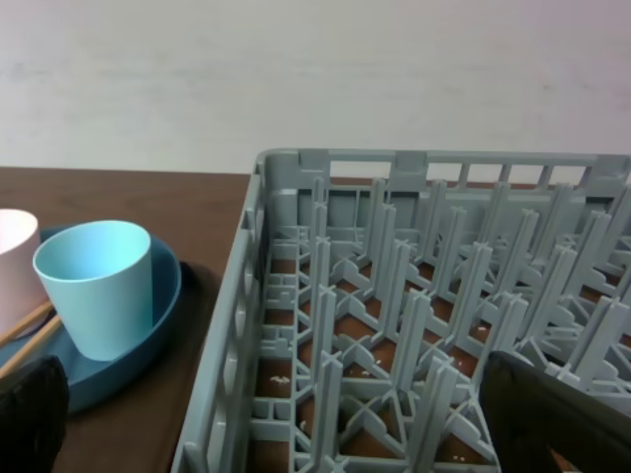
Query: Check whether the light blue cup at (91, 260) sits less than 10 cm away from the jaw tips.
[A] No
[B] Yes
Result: A
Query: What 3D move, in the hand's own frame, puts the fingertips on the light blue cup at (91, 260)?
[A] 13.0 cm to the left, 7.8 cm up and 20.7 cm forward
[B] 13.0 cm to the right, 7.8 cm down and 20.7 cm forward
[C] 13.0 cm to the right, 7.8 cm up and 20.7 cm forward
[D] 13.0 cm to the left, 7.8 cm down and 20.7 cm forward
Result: D
